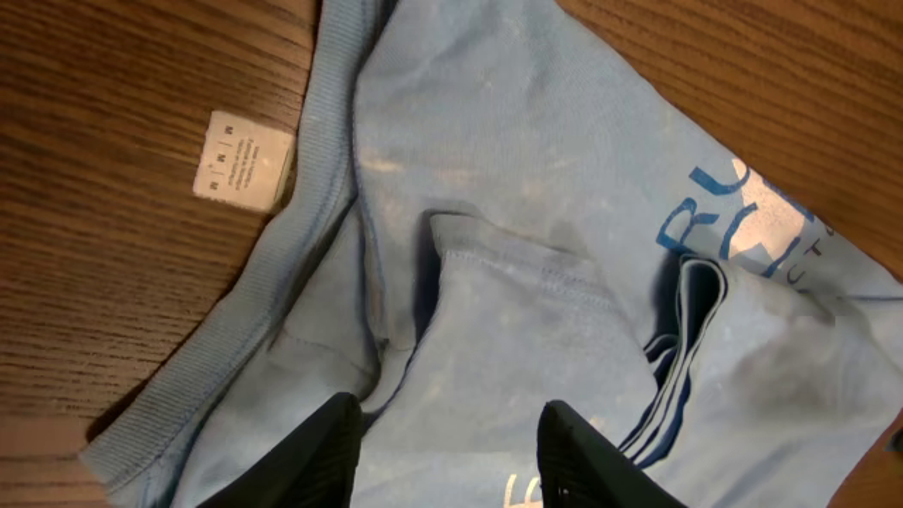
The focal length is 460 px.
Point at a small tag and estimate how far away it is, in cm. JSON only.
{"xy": [246, 157], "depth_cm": 14.1}
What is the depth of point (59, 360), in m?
0.14
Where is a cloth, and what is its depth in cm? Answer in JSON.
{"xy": [505, 295], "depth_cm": 16.2}
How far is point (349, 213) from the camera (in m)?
0.15
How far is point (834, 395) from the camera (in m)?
0.29
